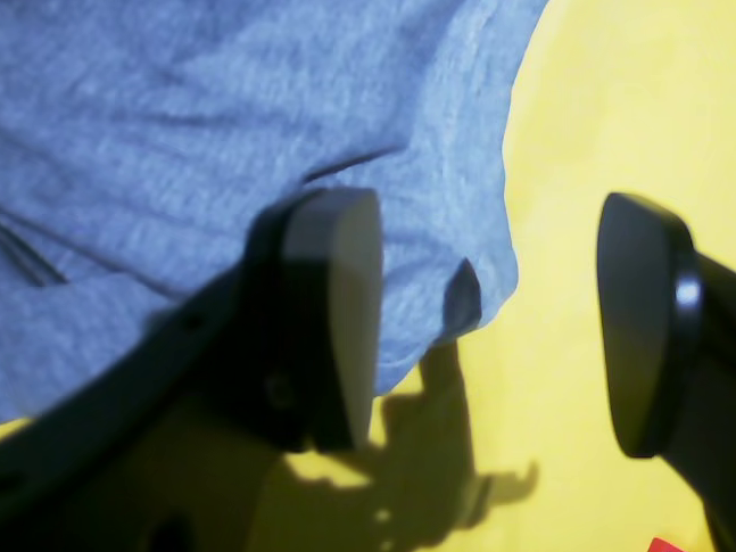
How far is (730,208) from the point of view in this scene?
281mm

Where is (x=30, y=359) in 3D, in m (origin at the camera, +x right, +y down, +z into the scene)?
(-0.085, 0.021, 0.180)

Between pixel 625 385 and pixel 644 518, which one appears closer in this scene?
pixel 625 385

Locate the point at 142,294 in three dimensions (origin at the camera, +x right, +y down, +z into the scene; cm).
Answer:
(-6.1, 0.5, 18.8)

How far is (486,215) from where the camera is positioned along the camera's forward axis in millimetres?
222

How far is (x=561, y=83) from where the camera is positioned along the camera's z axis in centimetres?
23.8

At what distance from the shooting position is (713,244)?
27.9 cm

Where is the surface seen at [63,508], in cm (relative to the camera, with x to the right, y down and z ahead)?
(-2.6, 2.0, 6.0)

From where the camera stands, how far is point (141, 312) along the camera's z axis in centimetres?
18.8

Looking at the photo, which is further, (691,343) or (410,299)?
(410,299)

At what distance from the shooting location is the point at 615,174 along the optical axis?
0.25m

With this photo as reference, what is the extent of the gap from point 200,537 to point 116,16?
0.15 meters

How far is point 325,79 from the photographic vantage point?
0.20 m

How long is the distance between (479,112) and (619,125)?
0.245 feet

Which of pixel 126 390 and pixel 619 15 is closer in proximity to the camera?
pixel 126 390

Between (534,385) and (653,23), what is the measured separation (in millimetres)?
166

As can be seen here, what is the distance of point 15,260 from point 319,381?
120 millimetres

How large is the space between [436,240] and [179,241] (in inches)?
3.10

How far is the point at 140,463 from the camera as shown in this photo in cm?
6.9

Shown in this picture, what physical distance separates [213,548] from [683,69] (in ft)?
0.90

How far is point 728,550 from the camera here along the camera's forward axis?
3.05 inches
